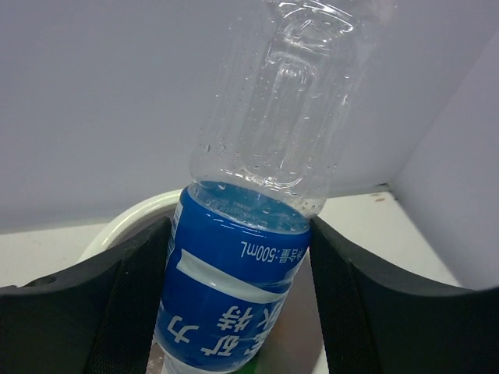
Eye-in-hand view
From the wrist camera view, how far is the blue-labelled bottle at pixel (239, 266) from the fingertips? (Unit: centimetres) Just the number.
3.5
